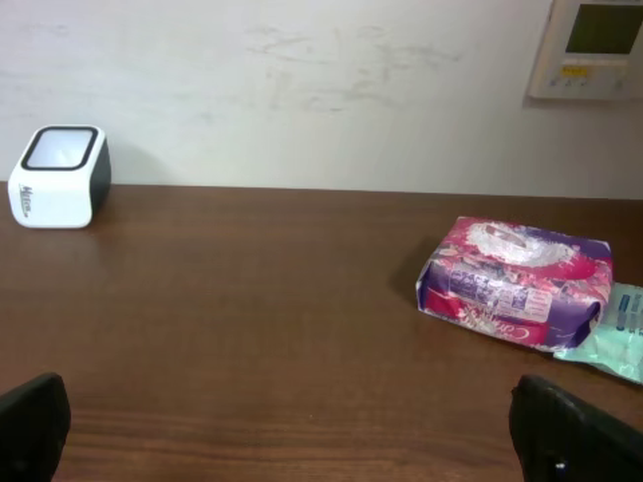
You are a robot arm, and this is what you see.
Query: Give me the depth of the point at x=198, y=455.
Result: approximately 259 mm
Query: ok so the scanner located at x=59, y=174 and the wall panel located at x=615, y=48, which one is further away from the camera in this shot
Result: the wall panel
Query: Checking: how far is the scanner located at x=59, y=174 from the wall panel located at x=615, y=48?
Result: approximately 685 mm
Query: What's the distance to the point at x=513, y=221 from the camera position?
Result: approximately 593 mm
